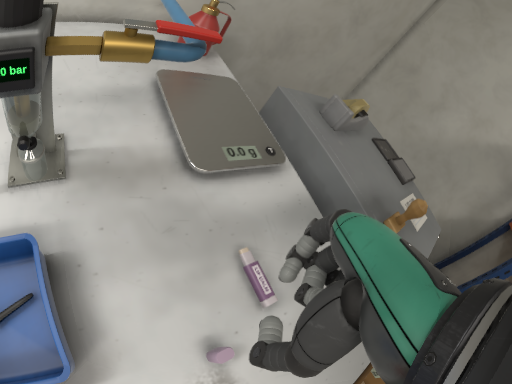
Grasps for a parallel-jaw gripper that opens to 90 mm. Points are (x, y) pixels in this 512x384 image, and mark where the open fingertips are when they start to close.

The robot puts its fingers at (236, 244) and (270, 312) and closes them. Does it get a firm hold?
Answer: Yes

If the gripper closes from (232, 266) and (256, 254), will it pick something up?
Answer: Yes

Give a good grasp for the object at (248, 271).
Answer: [[240, 284], [267, 271]]

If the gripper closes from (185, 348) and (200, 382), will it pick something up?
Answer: No

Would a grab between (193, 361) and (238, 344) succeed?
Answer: Yes

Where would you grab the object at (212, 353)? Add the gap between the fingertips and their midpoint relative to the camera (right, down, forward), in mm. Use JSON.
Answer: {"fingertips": [[209, 338], [225, 370]], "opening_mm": 35, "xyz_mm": [-35, 150, 194]}

